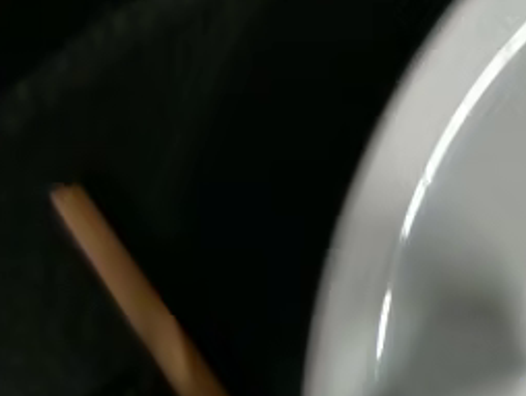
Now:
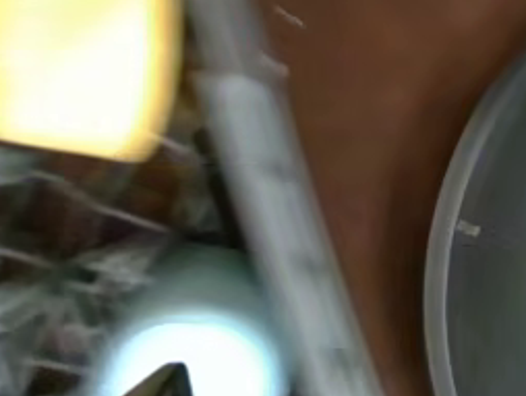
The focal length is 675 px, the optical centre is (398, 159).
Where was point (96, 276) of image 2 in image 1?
out of view
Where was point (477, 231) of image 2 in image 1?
out of view
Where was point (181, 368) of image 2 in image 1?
on the gripper
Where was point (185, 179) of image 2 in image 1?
out of view
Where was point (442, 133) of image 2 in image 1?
out of view
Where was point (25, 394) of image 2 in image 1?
out of view
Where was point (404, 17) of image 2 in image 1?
out of view
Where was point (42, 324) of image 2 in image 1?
out of view
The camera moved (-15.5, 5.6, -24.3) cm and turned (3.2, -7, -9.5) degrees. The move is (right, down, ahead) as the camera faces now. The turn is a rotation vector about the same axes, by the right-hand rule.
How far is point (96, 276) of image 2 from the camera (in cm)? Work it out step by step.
In image 1: out of view, so can't triangulate
Depth ~ 32.1 cm
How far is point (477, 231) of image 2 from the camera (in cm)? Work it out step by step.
In image 1: out of view, so can't triangulate
Depth ~ 34.3 cm
